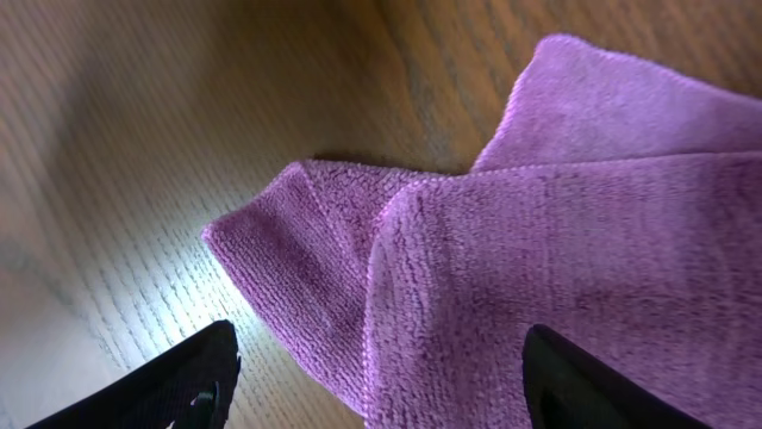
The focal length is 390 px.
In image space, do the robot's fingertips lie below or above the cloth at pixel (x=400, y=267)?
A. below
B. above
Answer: A.
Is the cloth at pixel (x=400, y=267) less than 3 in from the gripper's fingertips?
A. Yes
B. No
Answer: A.
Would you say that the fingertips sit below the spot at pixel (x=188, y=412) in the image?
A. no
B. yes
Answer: A.
